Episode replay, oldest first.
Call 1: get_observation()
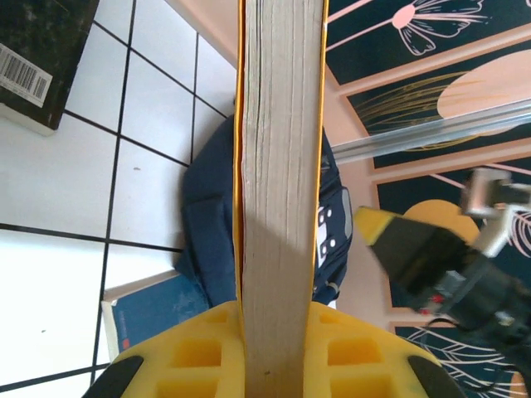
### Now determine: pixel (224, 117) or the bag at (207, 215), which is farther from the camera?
pixel (224, 117)

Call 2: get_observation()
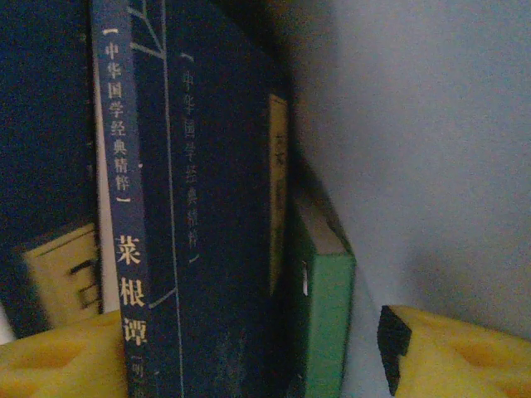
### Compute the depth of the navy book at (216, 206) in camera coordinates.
0.097 m

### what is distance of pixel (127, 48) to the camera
0.061 m

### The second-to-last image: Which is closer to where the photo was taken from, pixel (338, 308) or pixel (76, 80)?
pixel (76, 80)

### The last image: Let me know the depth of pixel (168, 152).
0.073 m

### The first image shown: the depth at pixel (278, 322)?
0.068 m

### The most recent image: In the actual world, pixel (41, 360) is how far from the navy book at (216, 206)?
0.054 m

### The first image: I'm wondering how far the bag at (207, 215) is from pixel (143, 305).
0.105 m

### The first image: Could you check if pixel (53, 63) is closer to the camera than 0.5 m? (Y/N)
Y

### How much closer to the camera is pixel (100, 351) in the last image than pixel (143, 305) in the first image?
0.228 m

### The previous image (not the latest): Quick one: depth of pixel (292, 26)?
0.060 m

